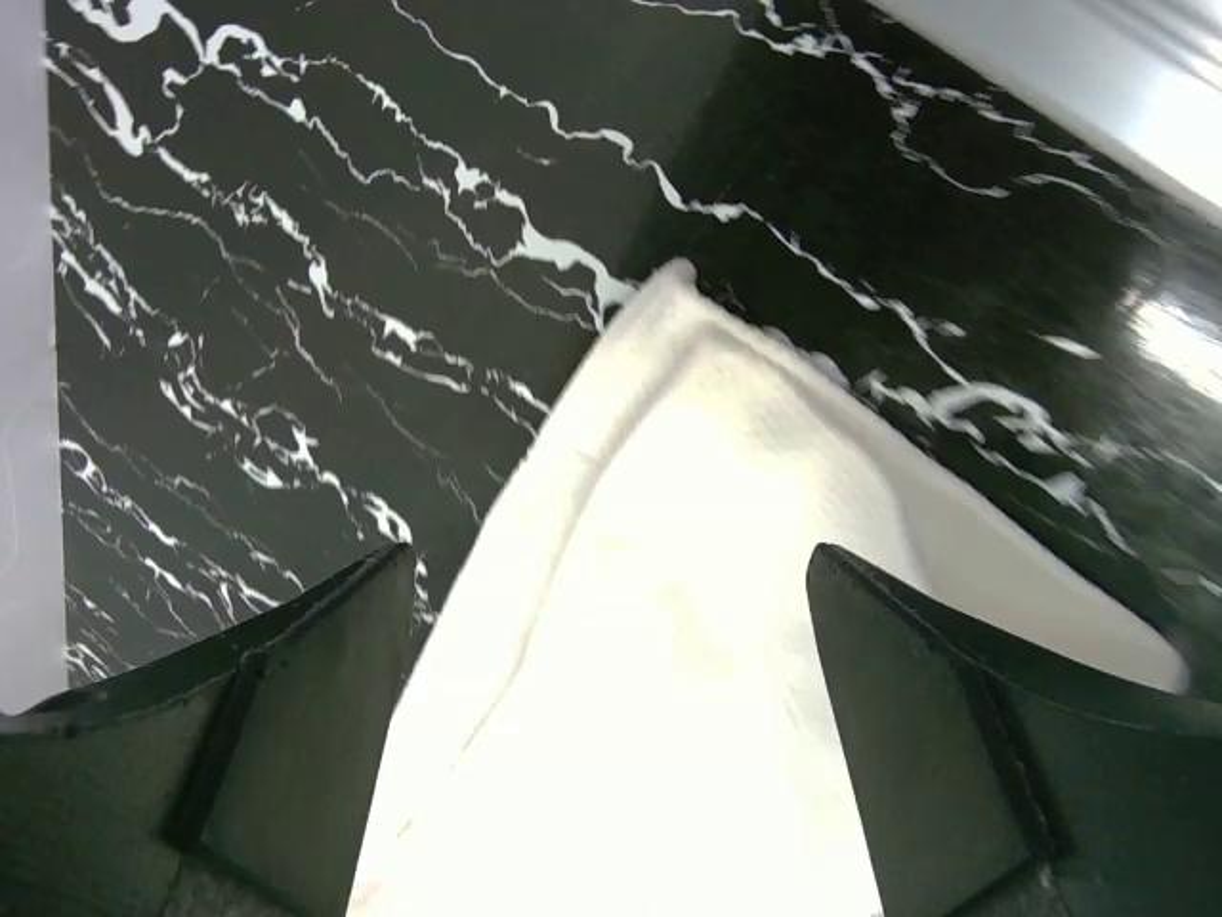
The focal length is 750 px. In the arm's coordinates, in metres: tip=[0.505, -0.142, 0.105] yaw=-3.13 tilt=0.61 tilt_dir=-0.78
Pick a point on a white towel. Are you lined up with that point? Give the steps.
White towel: at (613, 744)
Where the gripper would land, going straight down: (745, 413)
Gap right in the picture ≈ -0.047 m
Gap up in the picture ≈ -0.155 m
Picture right, in the arm's axes = (cos(yaw), sin(yaw)) = (cos(-3.13), sin(-3.13)) = (-1.000, -0.012)
Picture up, in the arm's axes = (-sin(yaw), cos(yaw)) = (0.012, -1.000)
Move = gap right × picture right + gap up × picture up = -0.047 × (-1.000, -0.012) + (-0.155) × (0.012, -1.000) = (0.045, 0.156) m
Target = tip + move = (0.505, -0.142) + (0.045, 0.156) = (0.550, 0.014) m
Length of the move = √(0.045² + 0.156²) = 0.162 m
Lined up (within 0.02 m)? 0.162 ≥ 0.02, so no
